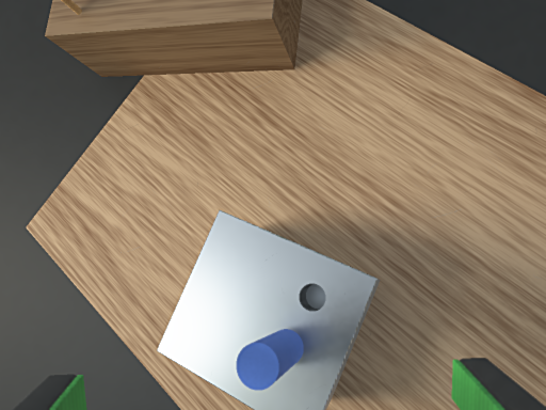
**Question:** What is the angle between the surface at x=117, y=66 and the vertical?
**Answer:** approximately 0°

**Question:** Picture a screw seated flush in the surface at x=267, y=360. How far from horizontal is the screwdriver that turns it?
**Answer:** approximately 90°

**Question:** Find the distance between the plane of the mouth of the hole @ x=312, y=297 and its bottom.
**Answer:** approximately 2 centimeters

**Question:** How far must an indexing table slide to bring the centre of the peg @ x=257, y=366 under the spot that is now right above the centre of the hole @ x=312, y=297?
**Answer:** approximately 3 centimeters

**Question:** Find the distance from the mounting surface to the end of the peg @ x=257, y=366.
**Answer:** approximately 5 centimeters

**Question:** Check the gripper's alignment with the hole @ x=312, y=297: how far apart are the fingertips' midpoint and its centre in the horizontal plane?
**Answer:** approximately 2 centimeters

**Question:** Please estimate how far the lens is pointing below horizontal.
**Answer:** approximately 71°

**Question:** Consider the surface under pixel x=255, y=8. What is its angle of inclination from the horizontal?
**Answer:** approximately 0°

